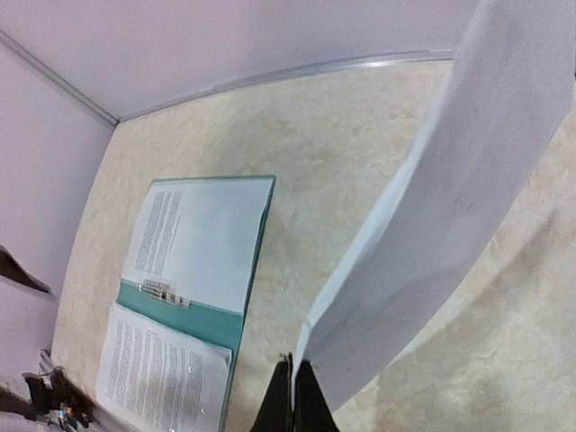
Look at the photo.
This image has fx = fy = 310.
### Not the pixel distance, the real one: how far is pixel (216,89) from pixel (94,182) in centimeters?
45.1

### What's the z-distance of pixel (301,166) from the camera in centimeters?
47.3

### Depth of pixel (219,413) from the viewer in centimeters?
37.1

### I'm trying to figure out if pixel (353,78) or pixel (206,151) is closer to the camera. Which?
pixel (353,78)

